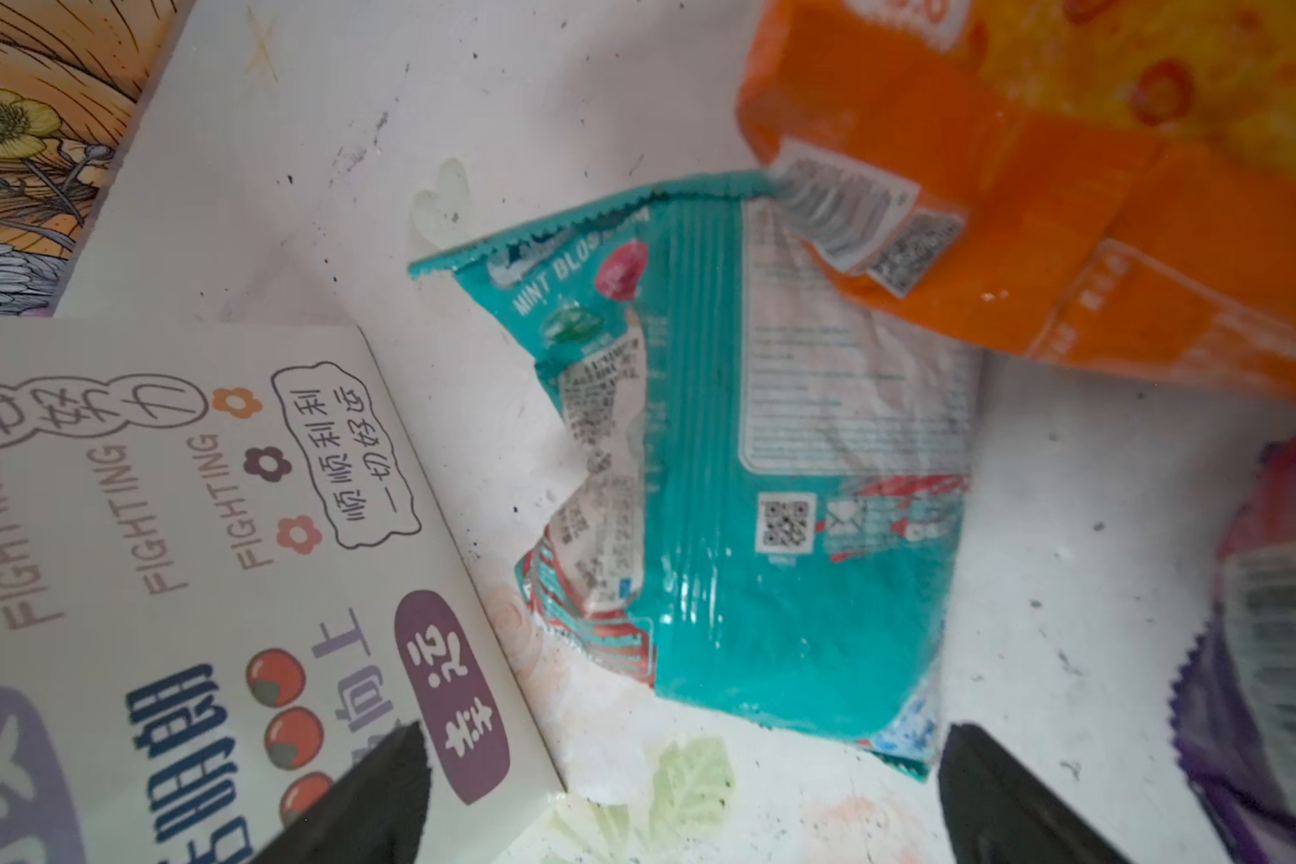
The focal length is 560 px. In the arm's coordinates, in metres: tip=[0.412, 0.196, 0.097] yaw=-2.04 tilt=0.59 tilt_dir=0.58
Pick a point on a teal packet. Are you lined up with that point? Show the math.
Teal packet: pixel (747, 550)
Going straight down, the gripper lands at: (753, 660)
Gap right in the picture: about -0.001 m
Gap up in the picture: about 0.024 m
Picture right, in the arm's axes = (cos(yaw), sin(yaw)) = (cos(-2.04), sin(-2.04)) = (-0.452, -0.892)
Picture up, in the arm's axes = (-sin(yaw), cos(yaw)) = (0.892, -0.452)
Move = gap right * picture right + gap up * picture up = -0.001 * (-0.452, -0.892) + 0.024 * (0.892, -0.452) = (0.022, -0.010) m
New position = tip + move = (0.412, 0.196) + (0.022, -0.010) = (0.434, 0.186) m
Length of the move = sqrt(0.022^2 + (-0.010)^2) = 0.024 m
Lined up (within 0.02 m)? 0.024 >= 0.02, so no
